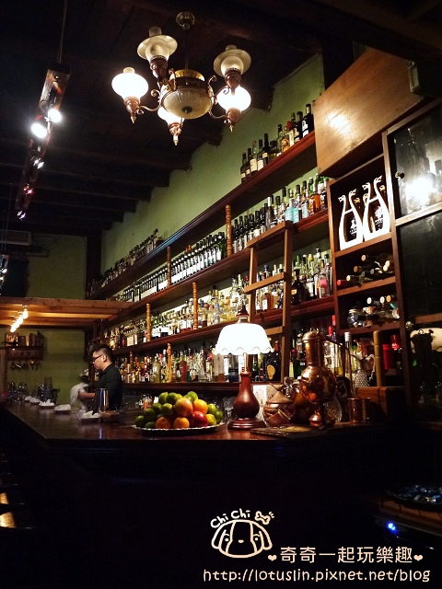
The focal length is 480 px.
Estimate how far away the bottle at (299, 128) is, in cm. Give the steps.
Edge pixels: (298, 111), (297, 141)
True size: about 21.7 cm
Size in the image = sqrt((298 - 297)^2 + (141 - 111)^2) = 30 px
Depth = focal length * true size / size in the image = 480 * 21.7 / 30 = 347.2 cm
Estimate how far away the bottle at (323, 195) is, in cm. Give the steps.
Edge pixels: (322, 176), (323, 210)
True size: about 19.5 cm
Size in the image = sqrt((323 - 322)^2 + (210 - 176)^2) = 34 px
Depth = focal length * true size / size in the image = 480 * 19.5 / 34 = 275.3 cm
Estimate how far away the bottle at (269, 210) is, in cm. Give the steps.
Edge pixels: (269, 196), (269, 229)
True size: about 25.5 cm
Size in the image = 229 - 196 = 33 px
Depth = focal length * true size / size in the image = 480 * 25.5 / 33 = 370.9 cm
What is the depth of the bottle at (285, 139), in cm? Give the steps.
Edge pixels: (284, 127), (287, 150)
True size: about 17.0 cm
Size in the image = sqrt((287 - 284)^2 + (150 - 127)^2) = 23 px
Depth = focal length * true size / size in the image = 480 * 17.0 / 23 = 354.8 cm
